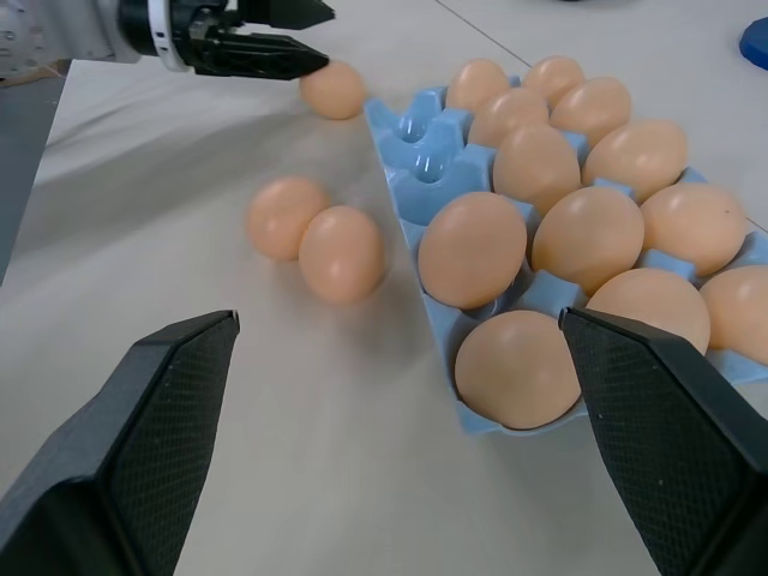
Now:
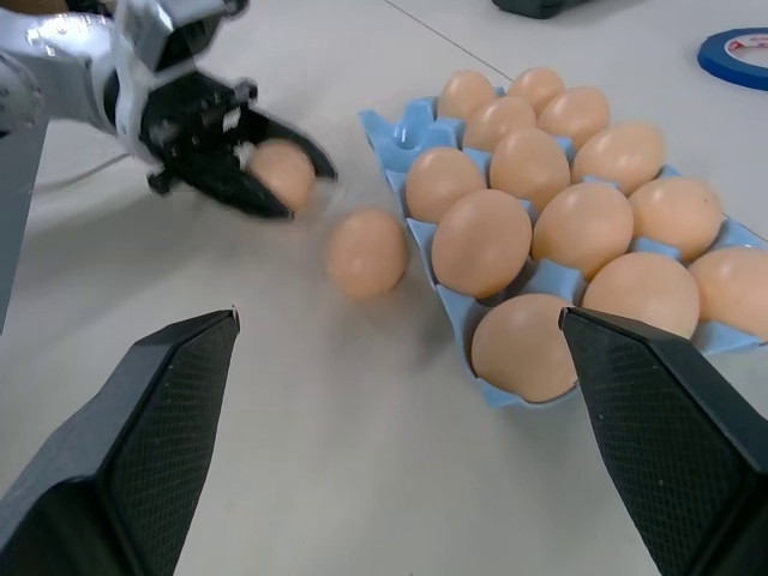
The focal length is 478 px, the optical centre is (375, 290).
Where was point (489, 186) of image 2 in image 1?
[491, 186]
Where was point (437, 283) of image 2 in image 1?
[424, 292]
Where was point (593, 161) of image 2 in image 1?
[607, 161]
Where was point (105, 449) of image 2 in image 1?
on the gripper
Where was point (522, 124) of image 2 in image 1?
[533, 118]
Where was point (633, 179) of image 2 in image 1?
[648, 183]
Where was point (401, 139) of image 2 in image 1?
[406, 131]
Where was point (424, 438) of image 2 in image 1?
[401, 456]
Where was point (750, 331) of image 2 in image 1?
out of view
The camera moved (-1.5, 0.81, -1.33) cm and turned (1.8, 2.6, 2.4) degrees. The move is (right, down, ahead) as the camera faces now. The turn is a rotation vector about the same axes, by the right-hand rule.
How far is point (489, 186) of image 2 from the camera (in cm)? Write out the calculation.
Match in image 1: (491, 186)
Lens distortion: small
Without the rotation = (491, 186) rotated by (-1.8, -2.6, -2.4) degrees = (464, 198)
Shift in x = 464 - 489 = -25 px
Pixels from centre = 464 - 375 = 89 px
Depth = (focal length * move right - pixels from centre * move ahead) / shift = (478 * (-1.5) - 89 * (-1.33)) / (-25) = (-717 - (-118.37)) / (-25) = -598.63 / (-25) = 23.9 cm
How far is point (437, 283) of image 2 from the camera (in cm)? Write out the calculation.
Match in image 1: (424, 292)
Lens distortion: small
Without the rotation = (424, 292) rotated by (-1.8, -2.6, -2.4) degrees = (403, 305)
Shift in x = 403 - 437 = -34 px
Pixels from centre = 403 - 375 = 28 px
Depth = (focal length * move right - pixels from centre * move ahead) / shift = (478 * (-1.5) - 28 * (-1.33)) / (-34) = (-717 - (-37.24)) / (-34) = -679.76 / (-34) = 20.0 cm
